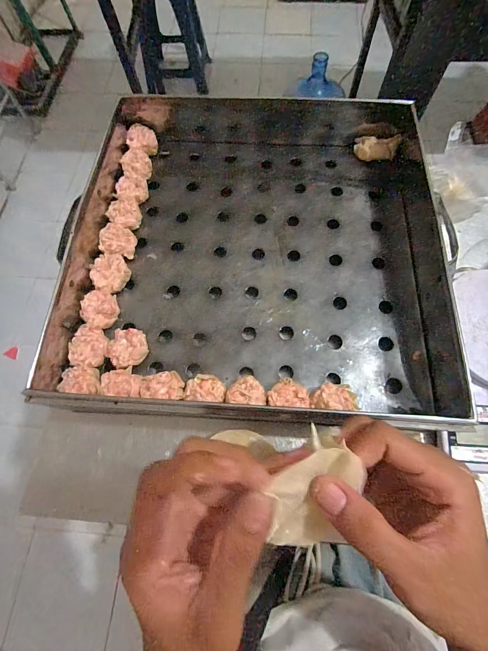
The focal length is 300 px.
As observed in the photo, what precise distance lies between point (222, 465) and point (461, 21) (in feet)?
4.447

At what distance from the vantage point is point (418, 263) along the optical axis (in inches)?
14.26

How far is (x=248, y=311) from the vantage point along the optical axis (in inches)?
14.17

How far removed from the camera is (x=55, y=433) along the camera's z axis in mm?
337

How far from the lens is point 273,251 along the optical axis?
0.384m

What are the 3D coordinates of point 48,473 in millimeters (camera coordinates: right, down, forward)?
(-202, 152, 322)

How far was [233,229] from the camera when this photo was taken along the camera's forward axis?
0.395 metres

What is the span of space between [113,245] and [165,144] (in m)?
0.188

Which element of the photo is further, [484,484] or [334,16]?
[334,16]

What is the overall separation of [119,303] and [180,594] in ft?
0.937

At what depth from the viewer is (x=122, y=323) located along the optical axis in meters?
0.355

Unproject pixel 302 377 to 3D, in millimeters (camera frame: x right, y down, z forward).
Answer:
(63, 56, 331)

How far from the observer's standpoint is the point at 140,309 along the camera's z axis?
0.365 metres

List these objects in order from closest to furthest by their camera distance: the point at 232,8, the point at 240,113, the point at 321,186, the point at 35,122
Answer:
the point at 321,186 → the point at 240,113 → the point at 35,122 → the point at 232,8

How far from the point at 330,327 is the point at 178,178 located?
0.297 m

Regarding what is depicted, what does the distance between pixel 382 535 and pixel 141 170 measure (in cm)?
45.4

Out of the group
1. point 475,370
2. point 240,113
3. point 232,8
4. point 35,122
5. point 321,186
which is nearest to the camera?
point 475,370

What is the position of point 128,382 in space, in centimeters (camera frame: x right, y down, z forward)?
(-11.6, 5.7, 31.1)

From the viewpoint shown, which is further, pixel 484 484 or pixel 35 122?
pixel 35 122

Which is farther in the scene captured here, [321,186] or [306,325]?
[321,186]

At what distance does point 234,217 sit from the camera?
1.316ft

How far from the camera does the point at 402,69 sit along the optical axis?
39.23 inches
